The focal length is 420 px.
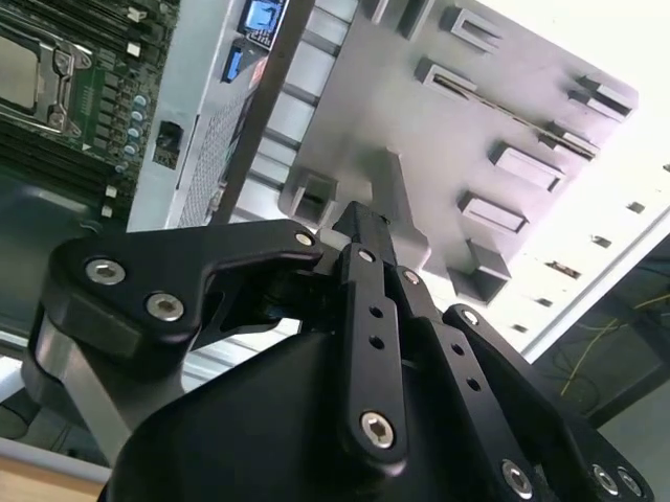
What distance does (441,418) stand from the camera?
0.082 metres

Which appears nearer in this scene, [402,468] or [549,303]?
[402,468]

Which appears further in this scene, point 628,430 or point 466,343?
point 628,430

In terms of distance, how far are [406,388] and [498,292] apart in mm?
294

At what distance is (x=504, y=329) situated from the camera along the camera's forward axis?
1.437 ft

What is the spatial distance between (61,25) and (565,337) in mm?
1662

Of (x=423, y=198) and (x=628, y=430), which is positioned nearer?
(x=423, y=198)

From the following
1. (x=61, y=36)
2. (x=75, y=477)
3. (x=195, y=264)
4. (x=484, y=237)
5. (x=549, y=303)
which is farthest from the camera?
(x=75, y=477)

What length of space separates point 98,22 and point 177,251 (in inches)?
10.79

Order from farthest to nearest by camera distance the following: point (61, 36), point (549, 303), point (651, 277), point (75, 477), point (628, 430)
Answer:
point (628, 430)
point (651, 277)
point (75, 477)
point (549, 303)
point (61, 36)

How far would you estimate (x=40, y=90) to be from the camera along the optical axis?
0.300 m

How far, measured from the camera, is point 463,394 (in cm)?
8.1

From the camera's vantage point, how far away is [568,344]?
151.1 centimetres

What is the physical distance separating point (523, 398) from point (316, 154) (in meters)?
0.269

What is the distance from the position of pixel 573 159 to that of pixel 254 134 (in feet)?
0.824

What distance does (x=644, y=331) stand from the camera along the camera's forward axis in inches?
53.13

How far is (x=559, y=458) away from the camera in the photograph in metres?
0.086

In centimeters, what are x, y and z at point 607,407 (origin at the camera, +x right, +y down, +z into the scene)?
(112.7, 65.6, 168.5)

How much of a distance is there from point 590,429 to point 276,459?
7.4 cm

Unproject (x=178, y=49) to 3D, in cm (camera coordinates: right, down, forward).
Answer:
(-5.6, -7.2, 14.8)

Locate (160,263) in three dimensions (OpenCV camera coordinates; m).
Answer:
(-0.035, 0.003, 0.084)

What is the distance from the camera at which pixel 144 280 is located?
0.078 m

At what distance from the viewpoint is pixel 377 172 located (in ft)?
1.079
